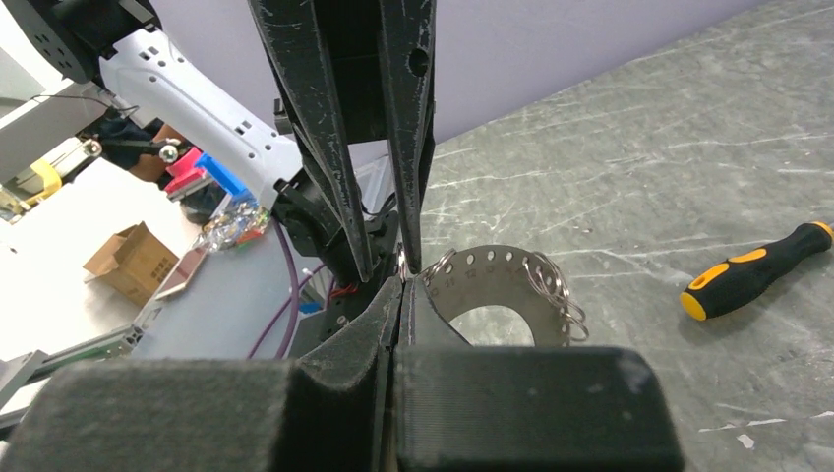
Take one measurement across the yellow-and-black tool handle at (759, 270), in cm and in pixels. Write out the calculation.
True span ≈ 2.4 cm
Opposite edges: (750, 252), (767, 287)
Apparent span = √((767 - 750)² + (287 - 252)²) = 39 px
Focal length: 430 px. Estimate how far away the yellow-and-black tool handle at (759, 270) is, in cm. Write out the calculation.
Distance = focal length × true span / apparent span = 430 × 2.4 / 39 = 26.5 cm
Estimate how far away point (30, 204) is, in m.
2.312
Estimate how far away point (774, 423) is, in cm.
23.0
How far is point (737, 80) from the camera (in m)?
0.451
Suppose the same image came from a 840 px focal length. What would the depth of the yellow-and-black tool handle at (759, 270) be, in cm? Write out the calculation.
Distance = focal length × true span / apparent span = 840 × 2.4 / 39 = 51.7 cm
